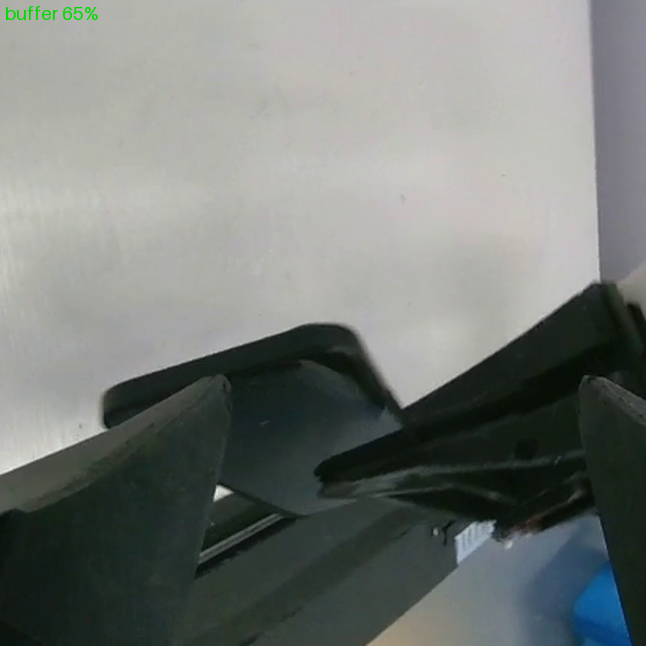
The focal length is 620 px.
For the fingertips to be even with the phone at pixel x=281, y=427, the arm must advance 1.3 centimetres.
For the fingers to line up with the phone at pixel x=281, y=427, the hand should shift 3.8 centimetres left.
